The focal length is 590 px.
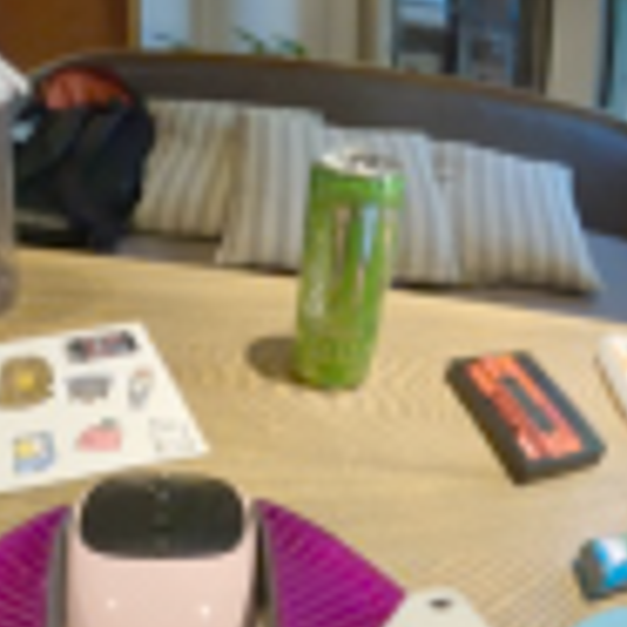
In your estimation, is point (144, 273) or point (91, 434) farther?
point (144, 273)

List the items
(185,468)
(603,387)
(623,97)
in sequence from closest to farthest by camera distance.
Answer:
1. (185,468)
2. (603,387)
3. (623,97)

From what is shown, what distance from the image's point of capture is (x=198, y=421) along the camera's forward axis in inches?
14.12

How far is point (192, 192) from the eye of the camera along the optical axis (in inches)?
46.75

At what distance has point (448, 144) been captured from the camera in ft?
4.390

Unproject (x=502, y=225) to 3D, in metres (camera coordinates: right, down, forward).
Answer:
(0.386, -0.166, 1.130)

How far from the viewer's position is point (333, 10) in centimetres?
251.3

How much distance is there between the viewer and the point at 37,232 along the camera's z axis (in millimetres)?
1059

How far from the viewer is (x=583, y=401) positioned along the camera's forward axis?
0.423 metres

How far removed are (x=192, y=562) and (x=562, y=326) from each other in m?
0.487

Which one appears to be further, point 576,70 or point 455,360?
point 576,70

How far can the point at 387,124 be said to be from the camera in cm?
137.0

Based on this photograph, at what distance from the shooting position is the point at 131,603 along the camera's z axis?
0.366 ft

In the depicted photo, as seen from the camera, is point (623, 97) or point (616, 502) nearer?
point (616, 502)

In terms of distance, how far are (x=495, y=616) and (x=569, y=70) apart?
97.19 inches

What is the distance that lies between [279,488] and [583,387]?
0.888 ft

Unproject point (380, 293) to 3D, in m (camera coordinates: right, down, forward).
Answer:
(0.044, -0.012, 0.376)

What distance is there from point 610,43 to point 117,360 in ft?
7.556

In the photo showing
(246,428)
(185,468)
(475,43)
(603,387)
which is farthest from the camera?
(475,43)

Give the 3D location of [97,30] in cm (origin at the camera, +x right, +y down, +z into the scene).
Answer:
(-101.3, -143.6, 257.8)

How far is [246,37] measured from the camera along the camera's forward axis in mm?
2235

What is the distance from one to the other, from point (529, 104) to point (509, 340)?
1.075 m

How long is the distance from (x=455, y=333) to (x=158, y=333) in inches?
9.64
